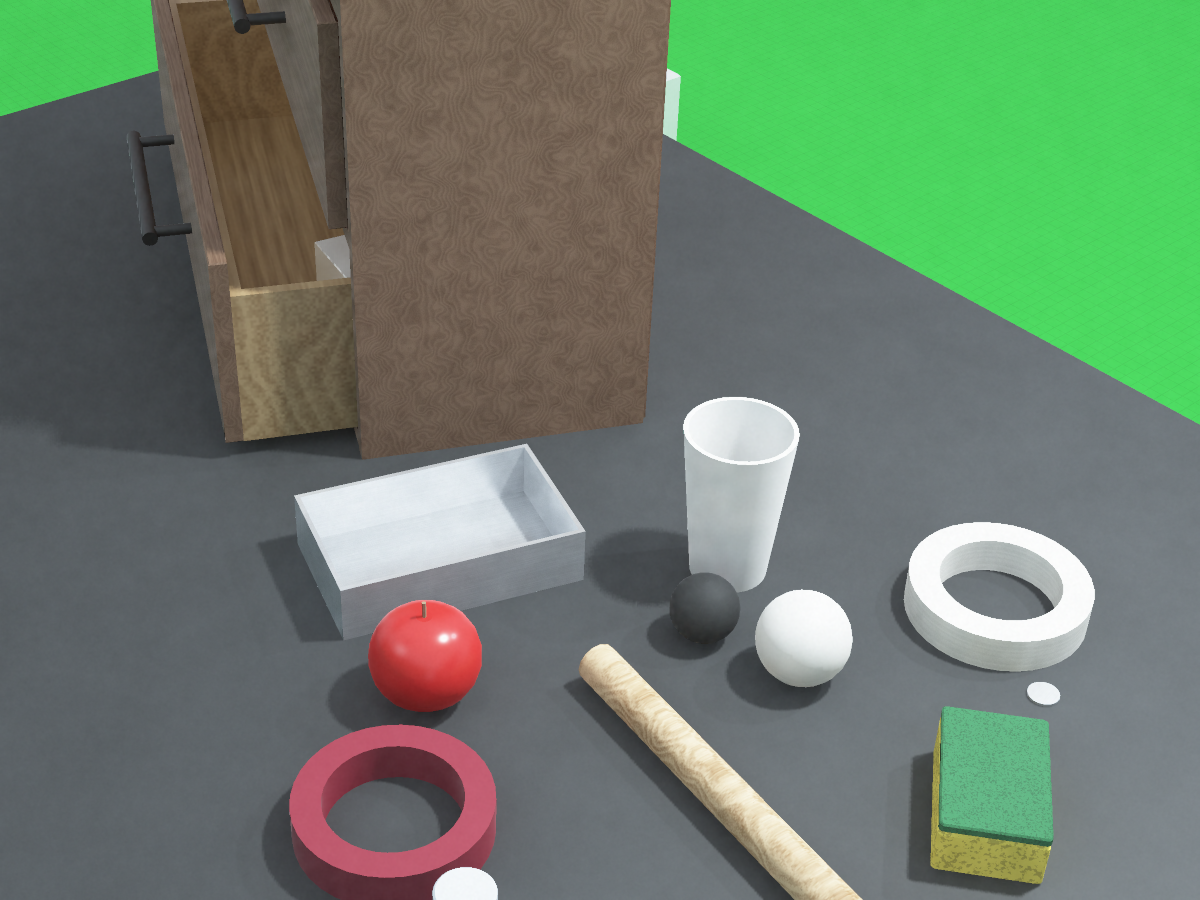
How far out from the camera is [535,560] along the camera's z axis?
1.15 meters

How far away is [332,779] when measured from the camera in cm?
100.6

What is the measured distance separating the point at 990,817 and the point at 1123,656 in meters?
0.21

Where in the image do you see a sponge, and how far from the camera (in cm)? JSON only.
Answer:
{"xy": [991, 795], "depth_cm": 99.2}

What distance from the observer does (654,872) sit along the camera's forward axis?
0.99 meters

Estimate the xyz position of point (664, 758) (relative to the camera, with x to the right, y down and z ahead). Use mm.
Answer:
(36, 171, 1036)

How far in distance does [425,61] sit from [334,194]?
0.362 ft

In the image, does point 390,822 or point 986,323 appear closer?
point 390,822

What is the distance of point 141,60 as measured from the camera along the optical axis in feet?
12.65

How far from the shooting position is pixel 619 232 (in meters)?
1.22

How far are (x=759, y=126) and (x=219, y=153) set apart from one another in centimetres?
226.0

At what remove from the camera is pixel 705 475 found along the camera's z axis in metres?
1.12

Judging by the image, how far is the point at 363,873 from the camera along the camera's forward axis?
949mm

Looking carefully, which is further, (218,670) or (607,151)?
(607,151)

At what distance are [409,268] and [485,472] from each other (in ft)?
0.46

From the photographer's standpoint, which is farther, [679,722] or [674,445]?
[674,445]

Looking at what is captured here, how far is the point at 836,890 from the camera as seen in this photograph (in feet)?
3.12

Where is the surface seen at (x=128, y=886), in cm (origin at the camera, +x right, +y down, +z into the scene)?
(-24.4, 22.6, 96.7)
